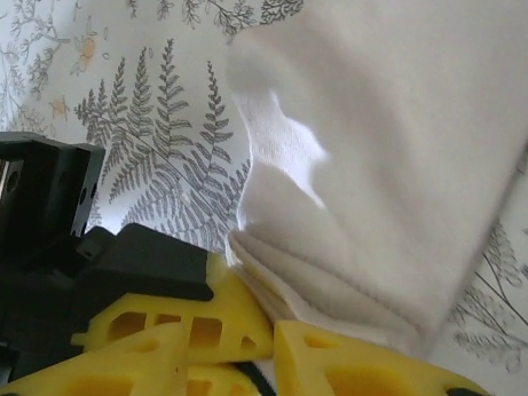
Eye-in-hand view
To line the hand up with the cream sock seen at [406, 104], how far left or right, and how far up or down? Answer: 5.4cm to the right and 3.3cm up
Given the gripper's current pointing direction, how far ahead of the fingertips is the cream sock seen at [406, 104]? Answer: About 6.2cm
